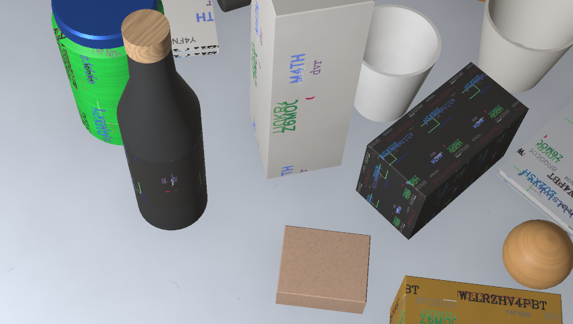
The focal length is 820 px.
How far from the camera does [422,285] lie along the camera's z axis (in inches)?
23.81

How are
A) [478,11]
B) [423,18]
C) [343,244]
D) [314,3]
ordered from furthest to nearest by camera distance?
[478,11] > [423,18] > [343,244] > [314,3]

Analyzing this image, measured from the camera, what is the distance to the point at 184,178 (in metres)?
0.630

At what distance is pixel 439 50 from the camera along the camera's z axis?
2.289 ft

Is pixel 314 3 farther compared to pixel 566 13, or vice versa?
pixel 566 13

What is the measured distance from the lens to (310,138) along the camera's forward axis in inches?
26.89

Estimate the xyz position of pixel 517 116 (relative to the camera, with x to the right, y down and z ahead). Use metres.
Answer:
(0.190, -0.038, 0.677)

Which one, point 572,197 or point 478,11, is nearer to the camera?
point 572,197

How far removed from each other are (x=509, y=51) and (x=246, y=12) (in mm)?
259

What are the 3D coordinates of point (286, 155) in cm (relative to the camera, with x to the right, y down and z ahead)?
(0.0, -0.5, 69.8)

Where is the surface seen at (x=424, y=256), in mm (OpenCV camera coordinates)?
(116, 80, 696)

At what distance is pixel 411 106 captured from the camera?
77.3cm

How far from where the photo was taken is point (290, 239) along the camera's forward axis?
0.669 m

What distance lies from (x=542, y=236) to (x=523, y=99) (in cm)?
18.1

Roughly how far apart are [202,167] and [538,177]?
0.301 meters

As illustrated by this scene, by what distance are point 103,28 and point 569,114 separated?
43.1 centimetres

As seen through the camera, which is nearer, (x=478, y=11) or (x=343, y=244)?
(x=343, y=244)

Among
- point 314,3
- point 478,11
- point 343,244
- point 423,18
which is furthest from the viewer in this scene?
point 478,11

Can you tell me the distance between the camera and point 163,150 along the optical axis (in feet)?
1.919

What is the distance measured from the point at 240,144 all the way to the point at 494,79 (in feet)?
0.815

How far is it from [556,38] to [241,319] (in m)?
0.394

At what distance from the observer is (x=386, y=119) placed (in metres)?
0.757

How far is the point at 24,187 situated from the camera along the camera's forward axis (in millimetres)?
712
